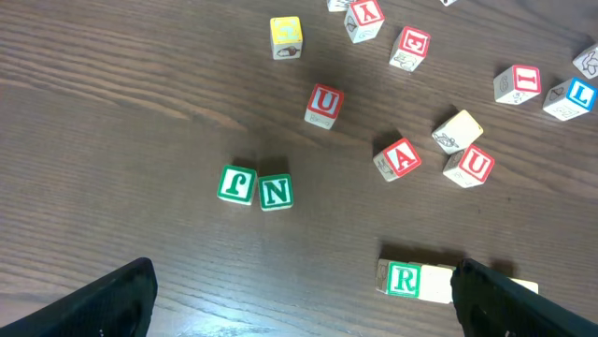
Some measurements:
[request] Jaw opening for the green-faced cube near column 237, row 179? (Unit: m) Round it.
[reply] 0.03 meters
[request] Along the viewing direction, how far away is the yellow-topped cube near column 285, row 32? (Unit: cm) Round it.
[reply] 31 centimeters
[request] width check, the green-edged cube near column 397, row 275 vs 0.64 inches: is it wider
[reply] yes
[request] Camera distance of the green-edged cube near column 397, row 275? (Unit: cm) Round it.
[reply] 27 centimeters
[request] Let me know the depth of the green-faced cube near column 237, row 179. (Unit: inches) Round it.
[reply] 11 inches
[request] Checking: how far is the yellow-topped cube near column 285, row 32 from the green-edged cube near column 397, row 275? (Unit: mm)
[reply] 256 millimeters
